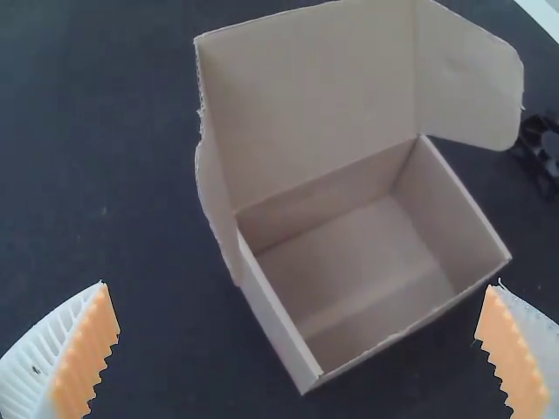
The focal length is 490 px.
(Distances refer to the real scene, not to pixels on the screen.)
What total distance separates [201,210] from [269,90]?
172 mm

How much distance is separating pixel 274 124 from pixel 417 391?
0.794 feet

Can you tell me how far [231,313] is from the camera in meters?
0.38

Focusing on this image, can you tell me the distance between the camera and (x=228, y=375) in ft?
1.17

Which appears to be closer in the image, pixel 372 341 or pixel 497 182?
pixel 372 341

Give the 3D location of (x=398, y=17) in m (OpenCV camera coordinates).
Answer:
(0.065, -0.134, 0.290)

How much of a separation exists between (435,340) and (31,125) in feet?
1.54

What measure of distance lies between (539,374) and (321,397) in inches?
11.52

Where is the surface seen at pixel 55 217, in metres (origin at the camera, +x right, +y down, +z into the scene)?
(-0.232, 0.000, 0.400)

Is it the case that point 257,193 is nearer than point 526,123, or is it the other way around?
point 257,193

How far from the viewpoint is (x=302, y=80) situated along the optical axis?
28.9 centimetres

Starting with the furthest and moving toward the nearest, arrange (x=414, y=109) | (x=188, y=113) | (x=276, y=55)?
(x=188, y=113)
(x=414, y=109)
(x=276, y=55)

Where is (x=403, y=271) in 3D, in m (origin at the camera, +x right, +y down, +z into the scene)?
(0.089, 0.046, 0.415)

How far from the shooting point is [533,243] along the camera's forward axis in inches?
17.69

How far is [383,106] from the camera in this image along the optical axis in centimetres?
33.6

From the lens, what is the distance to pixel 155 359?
0.35 m

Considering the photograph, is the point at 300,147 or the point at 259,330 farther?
the point at 259,330

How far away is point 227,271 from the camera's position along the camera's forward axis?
399 mm

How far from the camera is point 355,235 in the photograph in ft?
1.40

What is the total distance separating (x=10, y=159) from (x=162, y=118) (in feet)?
0.59

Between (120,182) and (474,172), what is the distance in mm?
359

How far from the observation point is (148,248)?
39.9cm

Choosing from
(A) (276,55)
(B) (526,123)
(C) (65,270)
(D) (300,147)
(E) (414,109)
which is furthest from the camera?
(B) (526,123)
